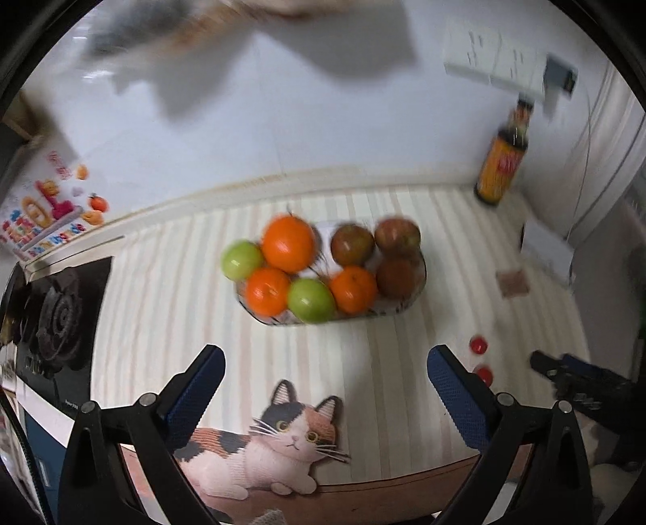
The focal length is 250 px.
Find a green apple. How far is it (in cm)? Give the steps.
Pixel: (310, 301)
Edge pixels: (288, 300), (334, 300)
Size in pixels = 334 - 288 = 46 px
True size ~ 5.3 cm
Depth = focal length * true size / size in pixels = 250 * 5.3 / 46 = 28.8 cm
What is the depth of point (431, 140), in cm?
35.7
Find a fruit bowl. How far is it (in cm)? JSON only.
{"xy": [324, 267], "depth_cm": 36.3}
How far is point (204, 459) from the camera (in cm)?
24.1
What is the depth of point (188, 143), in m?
0.319
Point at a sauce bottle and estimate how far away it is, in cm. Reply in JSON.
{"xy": [508, 150], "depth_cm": 29.1}
